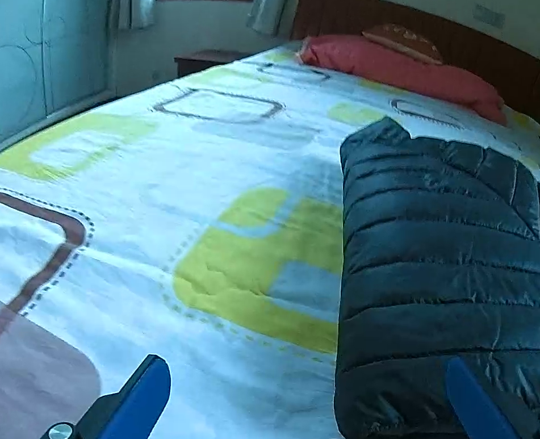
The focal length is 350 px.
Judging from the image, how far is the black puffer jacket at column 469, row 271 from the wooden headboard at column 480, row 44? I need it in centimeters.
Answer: Close to 181.8 centimetres.
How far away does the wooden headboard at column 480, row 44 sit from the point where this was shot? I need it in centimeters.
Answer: The depth is 142.0 centimetres.
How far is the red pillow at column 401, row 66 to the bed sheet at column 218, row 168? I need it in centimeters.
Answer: My estimate is 115.0 centimetres.
